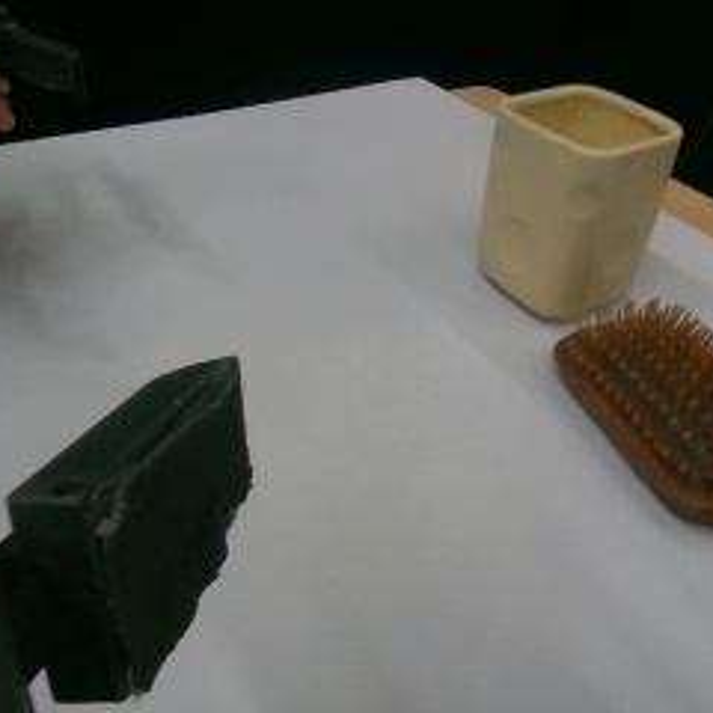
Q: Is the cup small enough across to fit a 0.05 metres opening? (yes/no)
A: no
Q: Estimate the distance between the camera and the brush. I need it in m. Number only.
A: 0.295
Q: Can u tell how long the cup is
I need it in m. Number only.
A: 0.136
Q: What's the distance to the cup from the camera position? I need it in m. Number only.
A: 0.324
